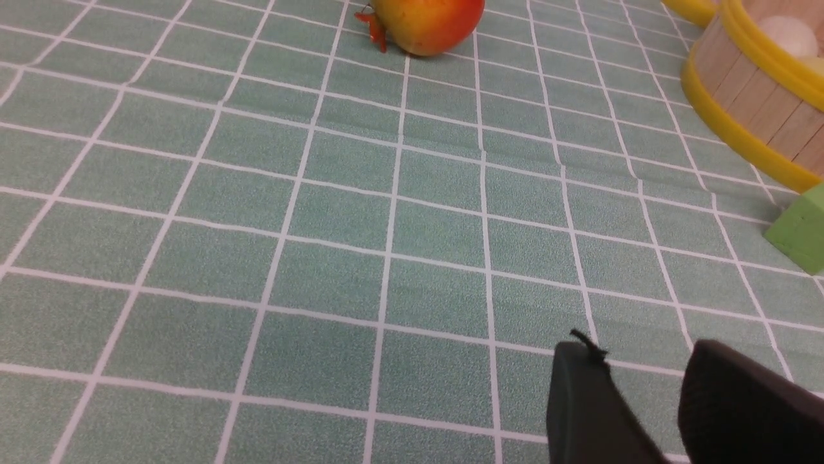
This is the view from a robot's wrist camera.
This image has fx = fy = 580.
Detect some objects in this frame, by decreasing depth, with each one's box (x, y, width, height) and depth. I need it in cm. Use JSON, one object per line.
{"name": "white egg", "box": [758, 15, 60, 43], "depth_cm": 40.7}
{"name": "wooden basket", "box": [682, 0, 142, 193], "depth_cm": 38.5}
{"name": "green block", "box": [764, 183, 60, 92], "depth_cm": 33.0}

